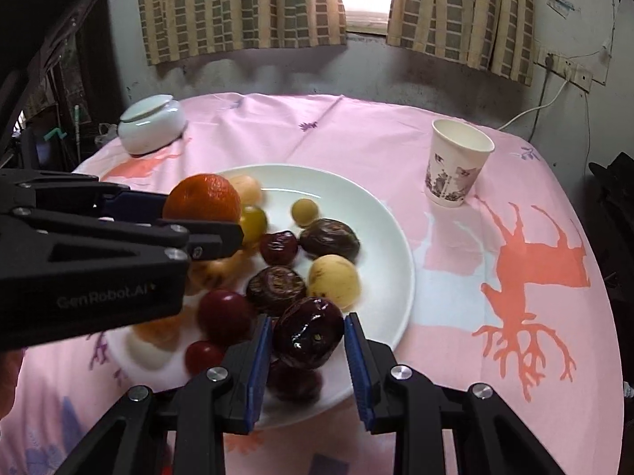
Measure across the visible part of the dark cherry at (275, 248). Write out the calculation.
Real span ≈ 3.2 cm
Endpoints: (259, 248), (298, 248)
Apparent span = 298 - 259 = 39 px
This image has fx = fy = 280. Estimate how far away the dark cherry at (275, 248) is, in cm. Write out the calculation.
Distance from the camera = focal length * real span / apparent span = 280 * 3.2 / 39 = 23.0 cm
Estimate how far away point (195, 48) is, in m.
0.837
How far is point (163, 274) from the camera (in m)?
0.065
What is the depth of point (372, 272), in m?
0.216
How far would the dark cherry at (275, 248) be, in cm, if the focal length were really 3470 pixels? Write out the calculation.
Distance from the camera = focal length * real span / apparent span = 3470 * 3.2 / 39 = 284.7 cm
